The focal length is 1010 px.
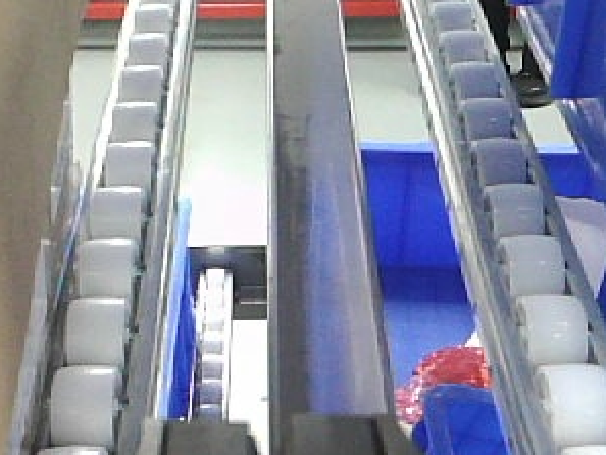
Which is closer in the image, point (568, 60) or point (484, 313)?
point (484, 313)

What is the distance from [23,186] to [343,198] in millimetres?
133

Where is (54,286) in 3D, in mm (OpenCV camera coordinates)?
(-95, 23, 385)

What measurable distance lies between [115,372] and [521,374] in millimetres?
146

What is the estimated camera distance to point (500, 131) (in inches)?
18.68

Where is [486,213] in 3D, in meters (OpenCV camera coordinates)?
(0.078, -0.006, 0.439)

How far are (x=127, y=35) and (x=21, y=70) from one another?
267 mm

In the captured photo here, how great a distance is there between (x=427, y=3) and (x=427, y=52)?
0.049m

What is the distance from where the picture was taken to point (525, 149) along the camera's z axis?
45.9cm

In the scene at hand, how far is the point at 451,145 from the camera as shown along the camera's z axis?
1.578 feet

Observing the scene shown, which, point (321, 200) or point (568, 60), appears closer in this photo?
point (321, 200)

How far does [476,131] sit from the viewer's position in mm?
479

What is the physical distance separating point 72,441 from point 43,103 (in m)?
0.114

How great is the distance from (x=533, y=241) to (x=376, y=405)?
153 millimetres

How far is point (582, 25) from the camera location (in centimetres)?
47.5

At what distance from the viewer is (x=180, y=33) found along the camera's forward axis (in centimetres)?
56.0

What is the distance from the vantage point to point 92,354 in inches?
14.67

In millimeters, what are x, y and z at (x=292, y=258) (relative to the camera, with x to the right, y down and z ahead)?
(-4, 11, 354)

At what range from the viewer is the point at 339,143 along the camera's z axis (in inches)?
16.42

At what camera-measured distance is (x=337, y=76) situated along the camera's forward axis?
45.9 cm
